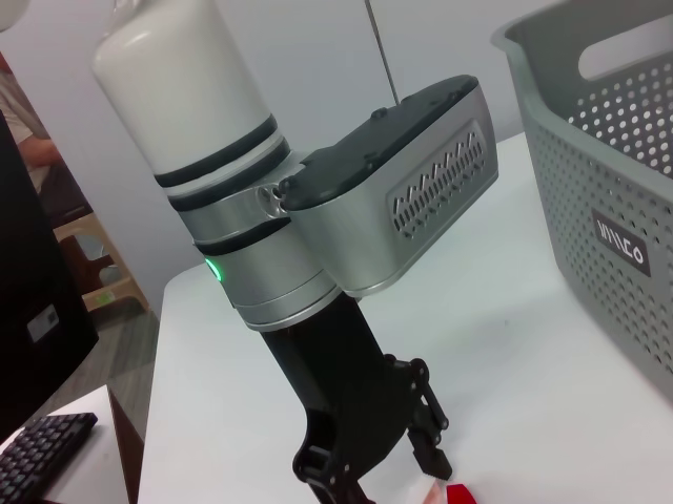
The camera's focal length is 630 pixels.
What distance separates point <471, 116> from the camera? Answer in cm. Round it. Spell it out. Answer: Twenty-seven centimetres
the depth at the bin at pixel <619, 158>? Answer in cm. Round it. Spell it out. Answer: Thirty-one centimetres
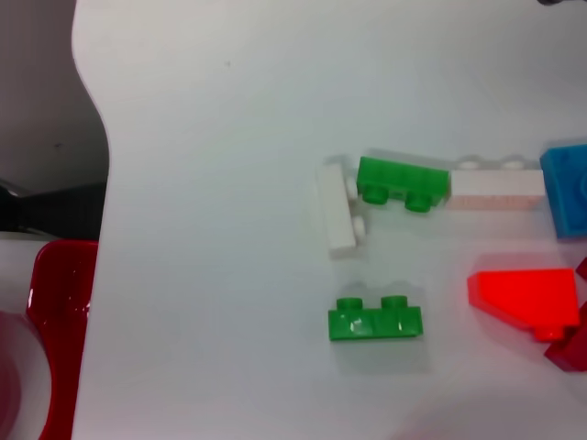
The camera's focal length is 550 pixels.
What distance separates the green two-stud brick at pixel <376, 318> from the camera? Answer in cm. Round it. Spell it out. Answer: Nineteen centimetres
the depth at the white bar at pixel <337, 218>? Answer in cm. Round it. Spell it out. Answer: Twenty centimetres
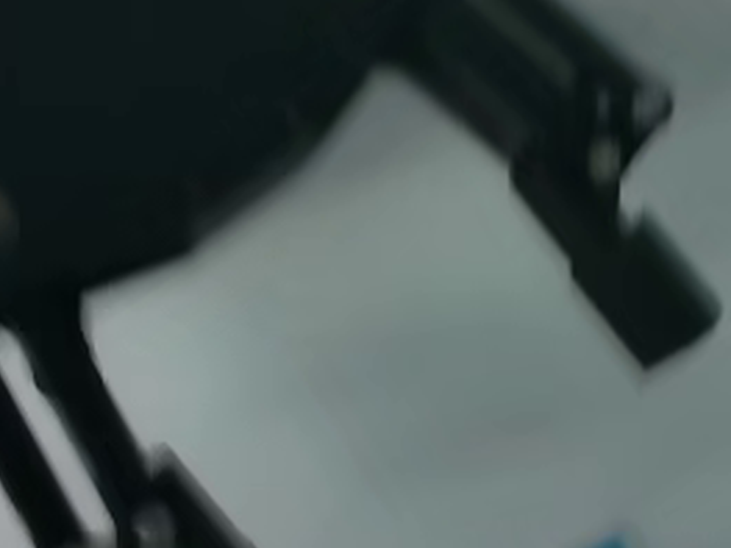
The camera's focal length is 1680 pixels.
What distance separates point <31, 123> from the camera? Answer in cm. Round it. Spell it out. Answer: Sixteen centimetres
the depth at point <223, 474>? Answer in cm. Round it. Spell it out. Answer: Thirty-three centimetres
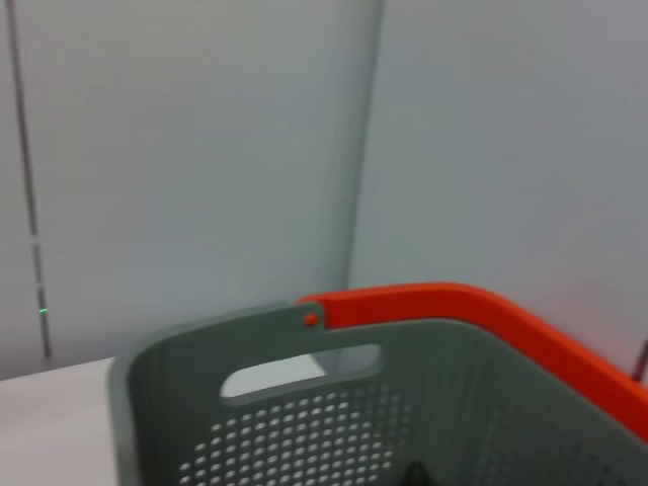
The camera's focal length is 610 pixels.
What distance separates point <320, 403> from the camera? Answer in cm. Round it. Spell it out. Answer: Forty-two centimetres
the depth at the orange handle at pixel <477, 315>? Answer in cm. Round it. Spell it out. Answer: Forty-three centimetres
